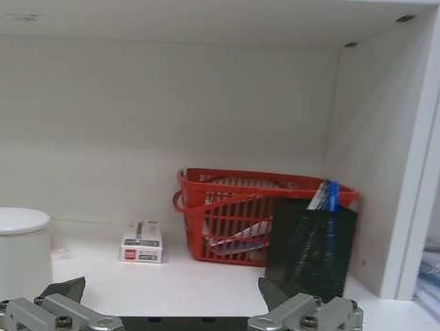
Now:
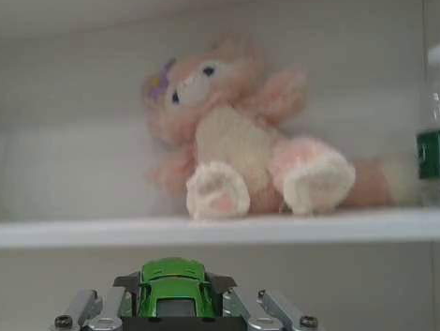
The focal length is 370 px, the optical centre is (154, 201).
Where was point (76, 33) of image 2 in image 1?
out of view
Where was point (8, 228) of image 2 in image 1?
out of view
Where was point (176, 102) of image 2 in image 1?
out of view
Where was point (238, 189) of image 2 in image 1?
out of view
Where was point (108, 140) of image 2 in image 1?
out of view
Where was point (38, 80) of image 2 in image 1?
out of view
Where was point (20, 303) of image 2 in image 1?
out of view
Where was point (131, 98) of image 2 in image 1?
out of view
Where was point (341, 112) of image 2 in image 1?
out of view
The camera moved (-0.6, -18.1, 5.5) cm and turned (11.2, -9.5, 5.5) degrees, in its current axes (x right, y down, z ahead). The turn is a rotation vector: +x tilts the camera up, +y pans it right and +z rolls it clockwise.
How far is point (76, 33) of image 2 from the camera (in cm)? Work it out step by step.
Match in image 1: out of view, so can't triangulate
Depth by eye ≈ 63.4 cm
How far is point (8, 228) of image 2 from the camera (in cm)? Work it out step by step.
Match in image 1: out of view, so can't triangulate
Depth by eye ≈ 42.7 cm
